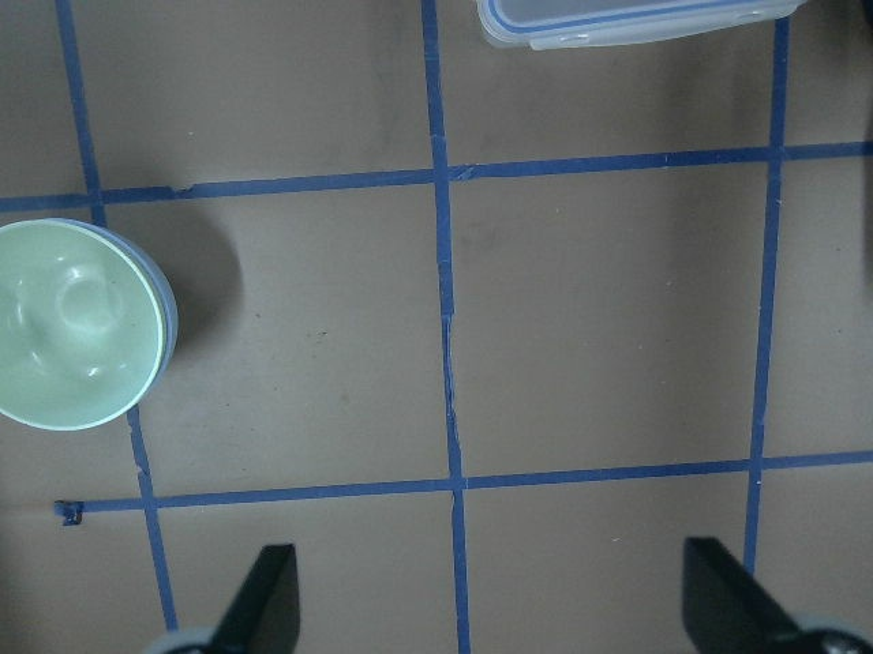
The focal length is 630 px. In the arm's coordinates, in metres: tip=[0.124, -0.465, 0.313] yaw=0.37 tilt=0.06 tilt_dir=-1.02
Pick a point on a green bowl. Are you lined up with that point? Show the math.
Green bowl: at (86, 312)
Going straight down, the gripper lands at: (451, 332)
Gap right in the image ≈ -0.264 m
Gap up in the image ≈ 0.023 m
Image right, in the arm's axes = (cos(yaw), sin(yaw)) = (cos(0.37), sin(0.37)) = (0.932, 0.362)
Image up, in the arm's axes = (-sin(yaw), cos(yaw)) = (-0.362, 0.932)
Move = gap right × image right + gap up × image up = -0.264 × (0.932, 0.362) + 0.023 × (-0.362, 0.932) = (-0.254, -0.074) m
Goal = tip + move = (0.124, -0.465) + (-0.254, -0.074) = (-0.130, -0.539) m
Distance to move = √((-0.254)² + (-0.074)²) = 0.265 m
Lined up (within 0.02 m)? 0.265 ≥ 0.02, so no
